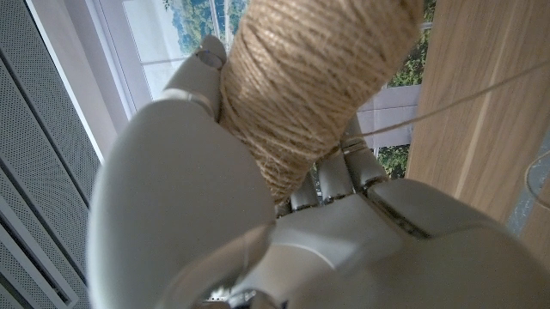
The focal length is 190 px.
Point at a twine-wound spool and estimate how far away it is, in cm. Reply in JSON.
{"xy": [310, 81], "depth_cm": 6.9}
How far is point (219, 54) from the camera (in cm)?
9.9
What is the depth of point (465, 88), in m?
0.35
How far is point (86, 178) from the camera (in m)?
1.04
